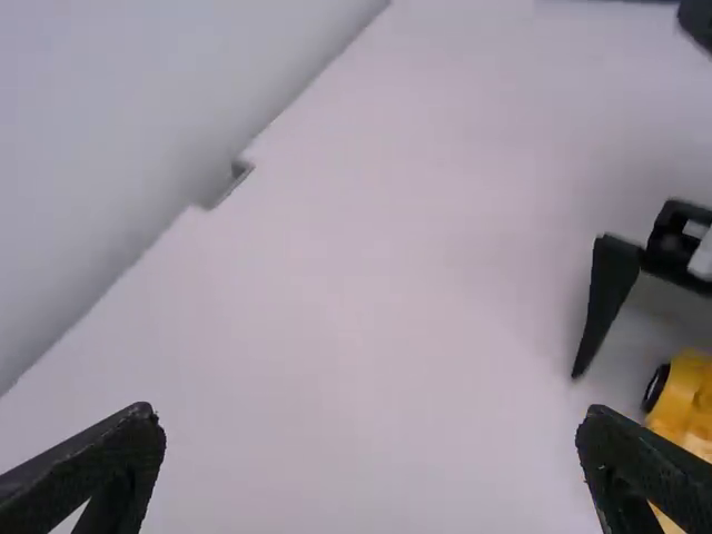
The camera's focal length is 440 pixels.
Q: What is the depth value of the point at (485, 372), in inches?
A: 10.3
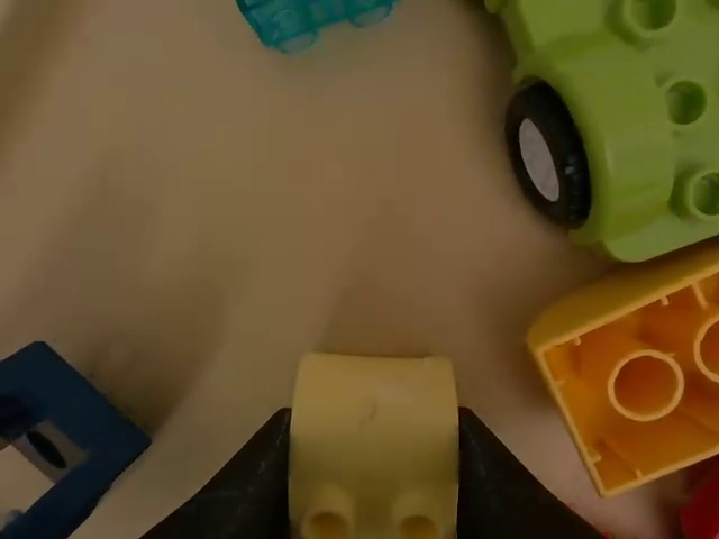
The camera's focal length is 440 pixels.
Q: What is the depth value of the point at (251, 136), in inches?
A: 4.0
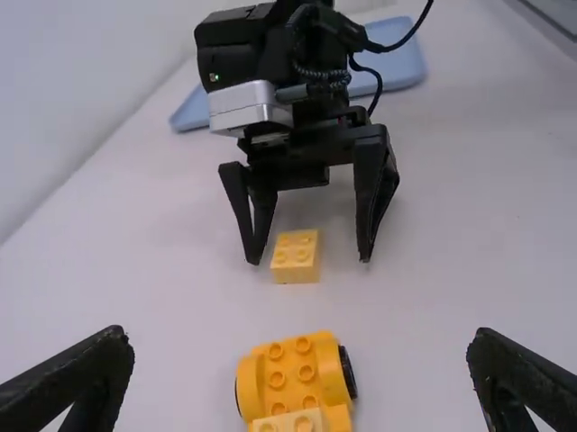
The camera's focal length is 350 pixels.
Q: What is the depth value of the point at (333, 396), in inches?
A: 6.7
